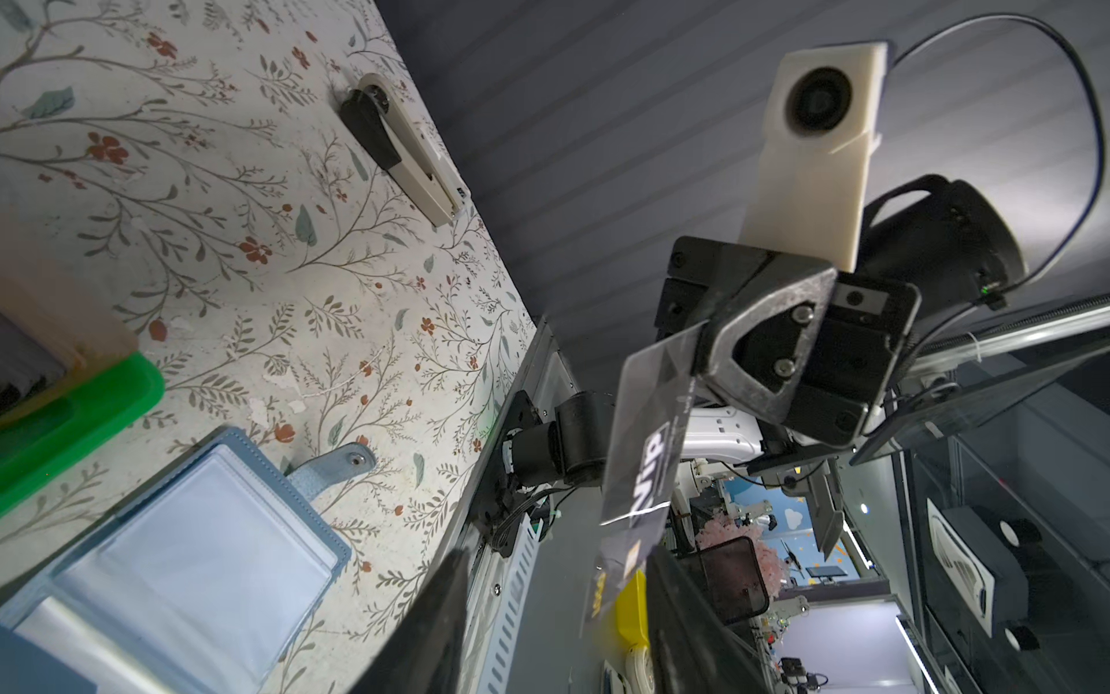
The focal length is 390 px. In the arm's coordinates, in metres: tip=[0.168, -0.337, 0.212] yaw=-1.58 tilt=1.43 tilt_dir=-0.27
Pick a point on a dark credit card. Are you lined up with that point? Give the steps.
Dark credit card: pixel (657, 381)
Where the gripper would land, going straight down: (133, 664)
Error right in the picture: about -0.007 m (measured in the arm's xy plane; from this camera angle, the point appears right of the landing spot)
Error up in the picture: about 0.036 m
Picture right, in the arm's axes = (cos(yaw), sin(yaw)) = (cos(-1.58), sin(-1.58)) = (-0.009, -1.000)
Picture up, in the arm's axes = (-sin(yaw), cos(yaw)) = (1.000, -0.009)
Move = error right * picture right + error up * picture up = -0.007 * (-0.009, -1.000) + 0.036 * (1.000, -0.009) = (0.036, 0.007) m
Goal = tip + move = (0.168, -0.337) + (0.036, 0.007) = (0.204, -0.330) m
Distance to move = sqrt(0.036^2 + 0.007^2) = 0.037 m
Lined up (within 0.02 m)? 0.037 >= 0.02, so no
